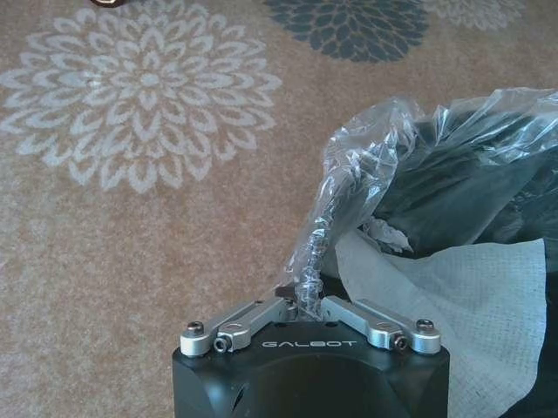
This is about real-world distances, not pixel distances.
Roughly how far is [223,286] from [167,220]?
0.124 meters

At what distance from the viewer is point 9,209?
0.456m

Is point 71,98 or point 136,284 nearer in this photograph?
point 136,284

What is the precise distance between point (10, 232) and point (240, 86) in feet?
1.353

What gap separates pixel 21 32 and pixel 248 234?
53.9 centimetres

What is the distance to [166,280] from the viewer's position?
44.7 centimetres

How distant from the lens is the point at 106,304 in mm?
424

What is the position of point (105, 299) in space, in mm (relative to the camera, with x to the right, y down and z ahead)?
(-220, 106, 427)

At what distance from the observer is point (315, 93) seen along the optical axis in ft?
2.069

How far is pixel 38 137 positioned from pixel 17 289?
0.758 feet

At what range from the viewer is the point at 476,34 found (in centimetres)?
78.3

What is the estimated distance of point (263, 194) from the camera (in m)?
0.525

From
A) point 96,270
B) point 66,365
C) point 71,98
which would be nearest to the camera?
point 66,365

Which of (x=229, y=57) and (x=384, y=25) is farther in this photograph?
(x=384, y=25)

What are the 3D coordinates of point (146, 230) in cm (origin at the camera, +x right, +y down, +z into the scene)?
(-18.6, 2.3, 47.2)

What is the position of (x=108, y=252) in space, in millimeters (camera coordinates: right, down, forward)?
(-228, 51, 452)

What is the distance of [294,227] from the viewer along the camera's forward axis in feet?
1.667

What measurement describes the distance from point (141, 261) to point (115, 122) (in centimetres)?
23.9

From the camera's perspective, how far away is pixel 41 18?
2.008ft

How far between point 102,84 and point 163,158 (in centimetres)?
18.1

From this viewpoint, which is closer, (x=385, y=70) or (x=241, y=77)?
(x=241, y=77)

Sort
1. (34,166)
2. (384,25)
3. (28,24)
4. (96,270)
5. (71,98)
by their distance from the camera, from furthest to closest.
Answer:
1. (384,25)
2. (28,24)
3. (71,98)
4. (34,166)
5. (96,270)

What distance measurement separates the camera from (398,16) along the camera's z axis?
2.528 feet
